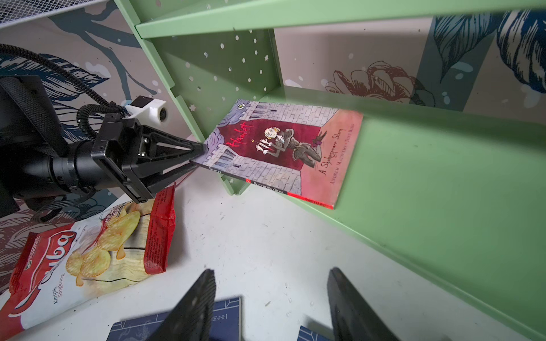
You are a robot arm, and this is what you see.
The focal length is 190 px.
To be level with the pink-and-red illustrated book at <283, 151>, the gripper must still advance 15 cm.
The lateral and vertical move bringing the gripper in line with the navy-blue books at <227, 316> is 6 cm to the left and 18 cm down.
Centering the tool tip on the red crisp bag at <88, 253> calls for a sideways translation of 29 cm to the left.
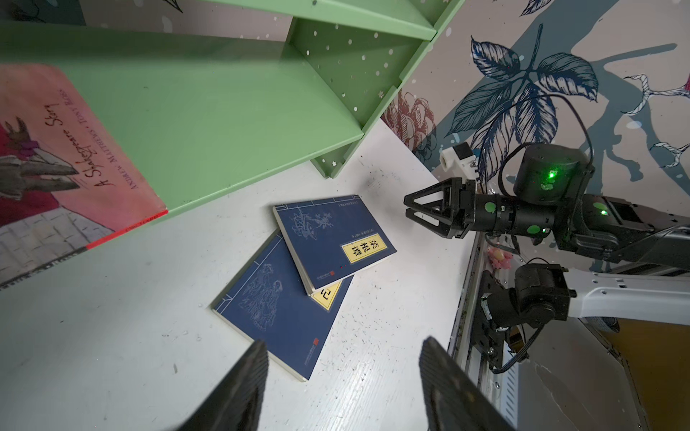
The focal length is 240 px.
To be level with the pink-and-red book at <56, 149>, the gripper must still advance 9 cm.
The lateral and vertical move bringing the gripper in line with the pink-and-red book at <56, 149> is 19 cm to the left and 5 cm up.
